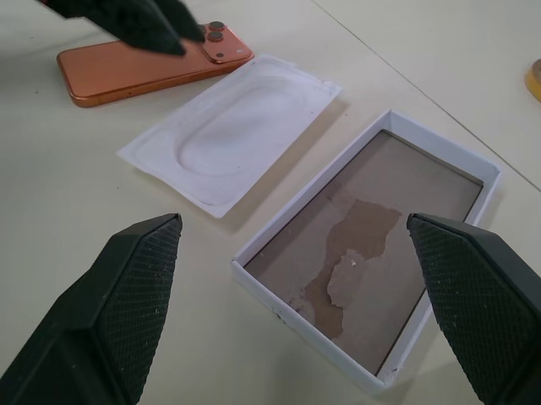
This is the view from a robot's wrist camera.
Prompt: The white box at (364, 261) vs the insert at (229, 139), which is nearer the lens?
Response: white box

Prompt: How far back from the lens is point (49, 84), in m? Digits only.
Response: 0.277

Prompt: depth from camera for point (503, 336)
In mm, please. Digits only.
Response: 62

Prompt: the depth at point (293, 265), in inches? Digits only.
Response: 8.0

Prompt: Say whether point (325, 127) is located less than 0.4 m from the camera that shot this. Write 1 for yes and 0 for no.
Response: 1

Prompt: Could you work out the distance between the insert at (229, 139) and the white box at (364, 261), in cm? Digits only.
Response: 13.1

